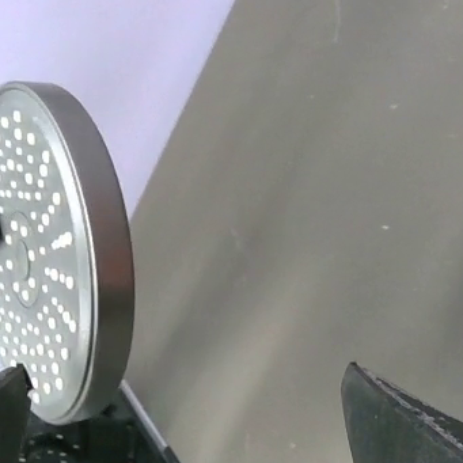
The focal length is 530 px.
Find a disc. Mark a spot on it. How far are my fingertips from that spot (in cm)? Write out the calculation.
Where the fingertips would meet: pixel (187, 378), depth ≈ 14.9 cm
Disc: pixel (57, 277), depth ≈ 16.1 cm
Ahead = object depth - fingertip depth = 16.1 - 14.9 = 1.2 cm
Right of the fingertips ≈ -4.0 cm
Down from the fingertips ≈ -2.9 cm
Total distance = √(ahead² + right² + down²) = √(1.2² + (-4.0)² + (-2.9)²) = 5.1 cm
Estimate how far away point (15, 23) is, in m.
0.628
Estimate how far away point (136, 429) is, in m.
0.579
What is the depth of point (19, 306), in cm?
19.5
